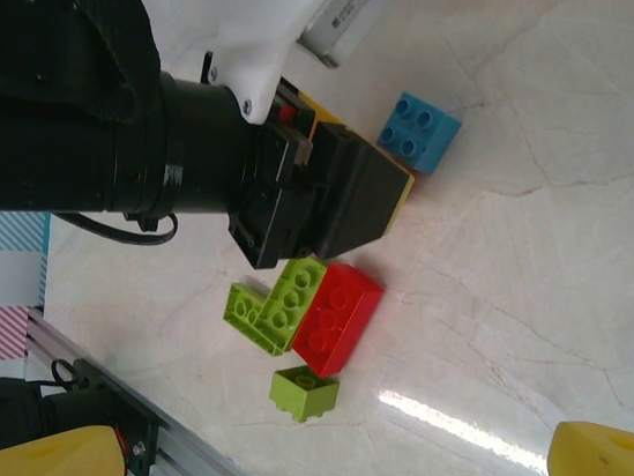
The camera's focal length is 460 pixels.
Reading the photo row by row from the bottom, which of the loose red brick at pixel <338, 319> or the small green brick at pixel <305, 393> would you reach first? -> the small green brick
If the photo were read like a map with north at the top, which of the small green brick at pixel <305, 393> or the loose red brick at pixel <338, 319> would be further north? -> the loose red brick
